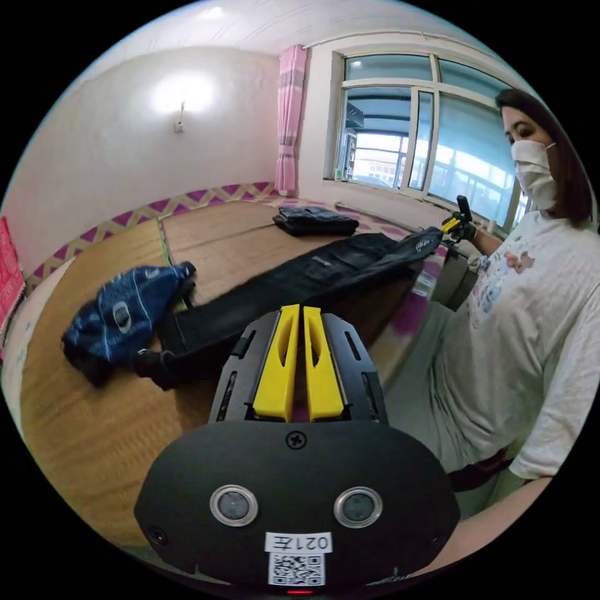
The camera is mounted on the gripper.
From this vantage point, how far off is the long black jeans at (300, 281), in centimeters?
Approximately 56.1cm.
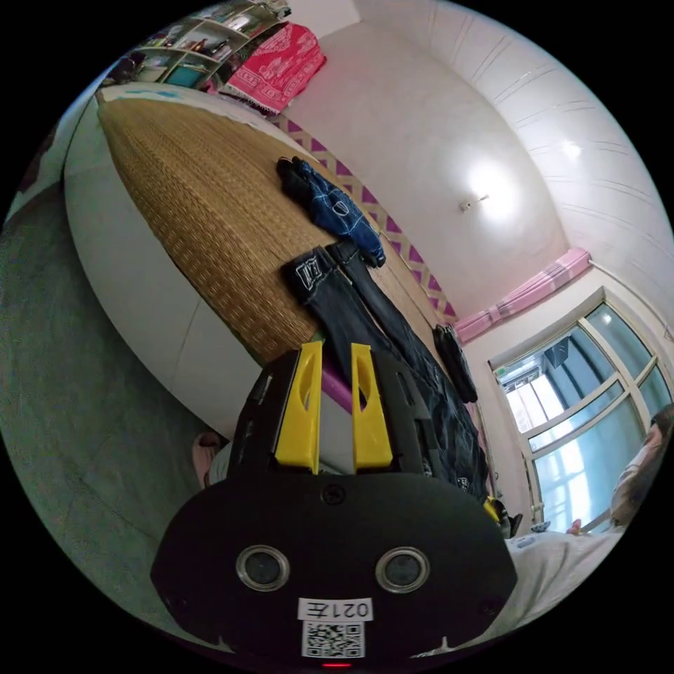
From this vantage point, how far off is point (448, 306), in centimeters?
Approximately 255.1cm.
